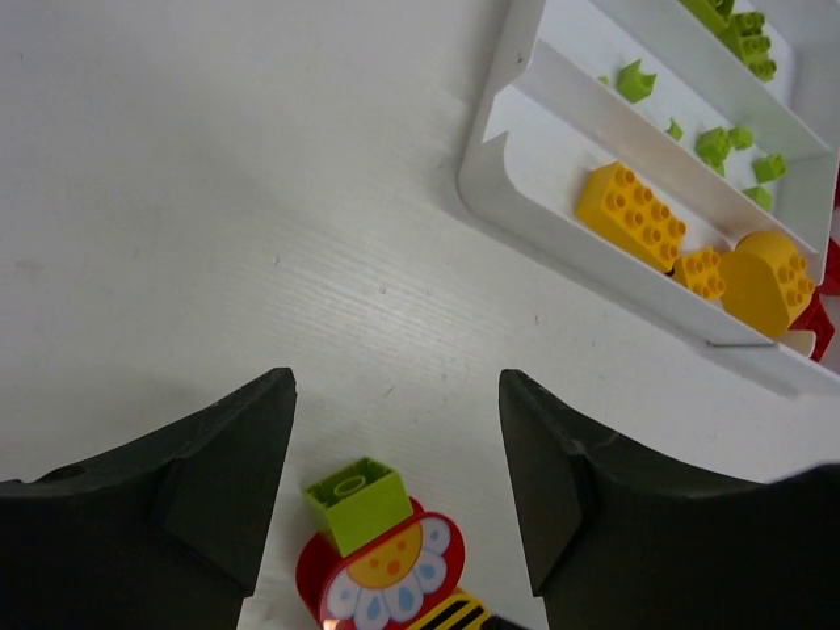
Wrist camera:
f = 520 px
<question>If this image were projected onto a thin translucent screen, which side of the yellow brick @ column 620, row 209 would the lime green brick @ column 360, row 502 seem to be on, left or right, to someone standing behind the screen?</question>
<answer>right</answer>
<question>Turning the camera which way, left or right, would succeed in moving the yellow brick @ column 620, row 209 toward the centre of the frame?</question>
<answer>right</answer>
<question>Which side of the frame, left or right, holds the white tray @ column 549, row 124?</question>
<answer>right</answer>
<question>Trimming the image from the top edge downward, which of the lime green brick @ column 360, row 502 or the yellow brick @ column 620, row 209 stays visible longer?</question>
<answer>the lime green brick</answer>
<question>Is the white tray @ column 549, row 124's pixel x-coordinate less than half the image width?</question>
<answer>no</answer>
